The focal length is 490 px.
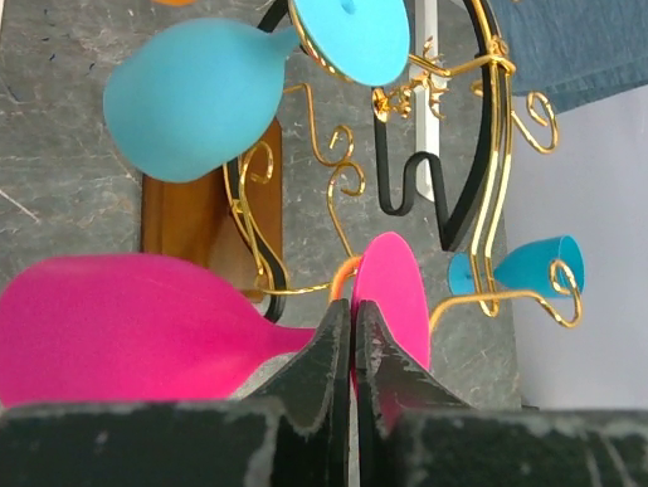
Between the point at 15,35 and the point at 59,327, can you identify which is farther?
the point at 15,35

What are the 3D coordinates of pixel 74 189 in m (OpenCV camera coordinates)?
(-0.189, -0.041, 0.386)

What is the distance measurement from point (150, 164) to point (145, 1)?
23.6cm

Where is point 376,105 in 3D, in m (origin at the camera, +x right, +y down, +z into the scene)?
(0.034, -0.088, 0.311)

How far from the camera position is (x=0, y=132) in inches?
14.11

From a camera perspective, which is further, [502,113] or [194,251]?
[194,251]

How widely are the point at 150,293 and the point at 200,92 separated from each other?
0.114 meters

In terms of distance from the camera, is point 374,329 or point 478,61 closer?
point 374,329

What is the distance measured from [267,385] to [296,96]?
0.499 metres

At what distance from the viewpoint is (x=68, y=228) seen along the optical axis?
37.9 centimetres

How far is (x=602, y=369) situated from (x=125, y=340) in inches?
31.16

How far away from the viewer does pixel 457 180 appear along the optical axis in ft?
2.452

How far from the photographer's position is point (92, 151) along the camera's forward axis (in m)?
0.398

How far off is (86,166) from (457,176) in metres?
0.530

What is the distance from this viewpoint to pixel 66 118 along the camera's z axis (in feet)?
1.271

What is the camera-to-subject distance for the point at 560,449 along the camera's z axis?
0.031 metres

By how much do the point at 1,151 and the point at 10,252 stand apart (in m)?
0.071

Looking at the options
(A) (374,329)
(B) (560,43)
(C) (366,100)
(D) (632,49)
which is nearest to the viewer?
(A) (374,329)

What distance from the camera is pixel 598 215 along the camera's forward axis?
76.3 cm

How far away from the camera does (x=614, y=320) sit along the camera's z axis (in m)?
0.737

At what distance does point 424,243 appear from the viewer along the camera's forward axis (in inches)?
26.49

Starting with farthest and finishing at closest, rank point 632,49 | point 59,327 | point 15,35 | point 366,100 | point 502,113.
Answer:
point 366,100
point 632,49
point 15,35
point 502,113
point 59,327

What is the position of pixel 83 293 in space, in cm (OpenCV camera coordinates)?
(-8.6, 1.8, 18.2)
